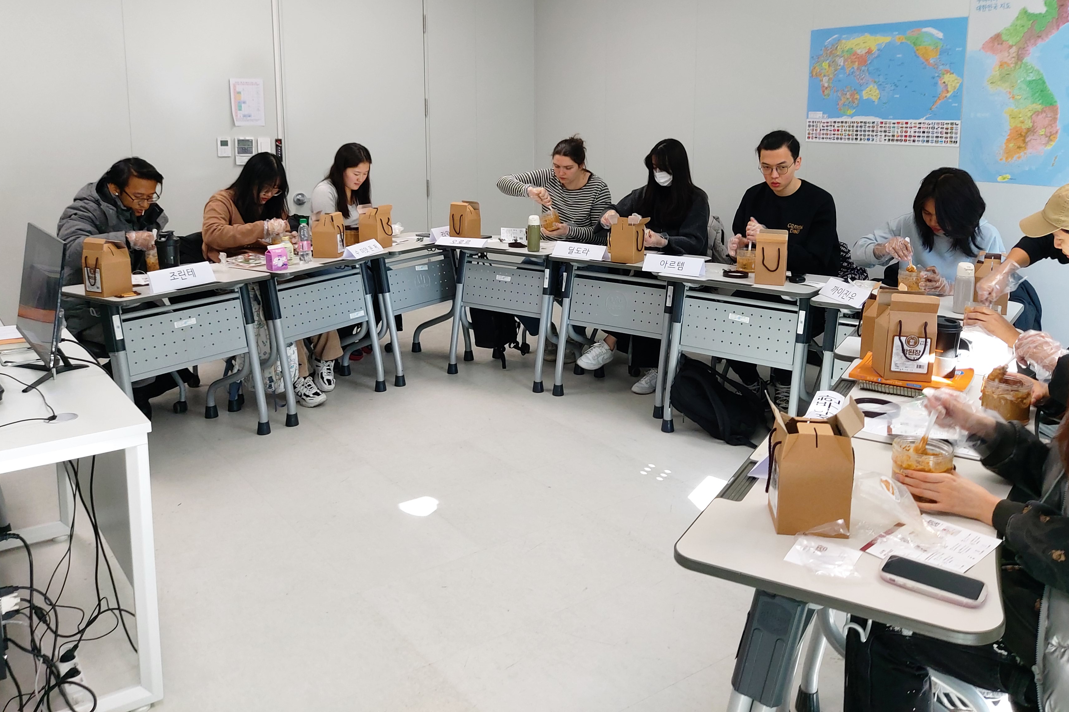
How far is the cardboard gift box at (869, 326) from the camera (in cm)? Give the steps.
Edges: (885, 287), (860, 357)
Actual size ≈ 22.1 cm
Size in pixels = √((885 - 860)² + (357 - 287)²) = 74 px
Focal length ≈ 900 px
Distance = focal length · actual size / size in pixels = 900 · 22.1 / 74 = 268.8 cm
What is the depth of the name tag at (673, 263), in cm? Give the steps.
Edges: (642, 263), (704, 268)
Actual size ≈ 28.8 cm
Size in pixels = √((704 - 642)² + (268 - 263)²) = 62 px
Distance = focal length · actual size / size in pixels = 900 · 28.8 / 62 = 418.1 cm
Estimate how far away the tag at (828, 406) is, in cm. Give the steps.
Edges: (810, 403), (847, 403)
Actual size ≈ 8.9 cm
Size in pixels = 847 - 810 = 37 px
Distance = focal length · actual size / size in pixels = 900 · 8.9 / 37 = 216.5 cm
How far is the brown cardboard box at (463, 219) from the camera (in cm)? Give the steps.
Edges: (465, 201), (465, 237)
Actual size ≈ 21.3 cm
Size in pixels = 237 - 201 = 36 px
Distance = focal length · actual size / size in pixels = 900 · 21.3 / 36 = 532.5 cm
